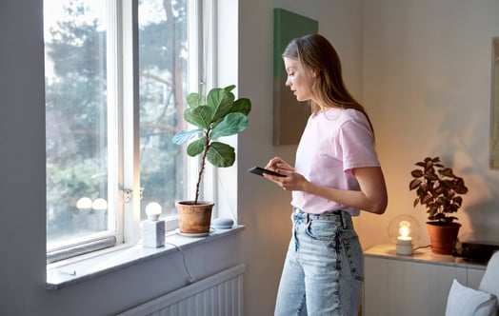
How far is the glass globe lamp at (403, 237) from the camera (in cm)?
352.9
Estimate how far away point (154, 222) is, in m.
2.297
